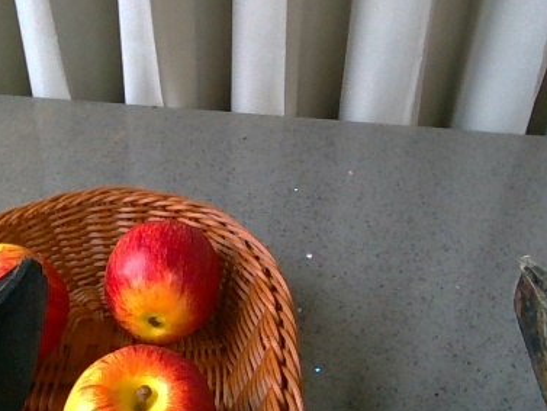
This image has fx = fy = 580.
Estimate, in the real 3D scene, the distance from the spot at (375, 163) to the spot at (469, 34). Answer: 0.186 metres
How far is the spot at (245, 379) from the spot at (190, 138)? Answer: 0.348 metres
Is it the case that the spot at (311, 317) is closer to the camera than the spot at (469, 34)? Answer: yep
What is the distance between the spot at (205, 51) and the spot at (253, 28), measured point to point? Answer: 0.072 metres
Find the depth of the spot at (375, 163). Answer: 0.605 metres
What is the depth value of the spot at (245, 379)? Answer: 0.334 metres
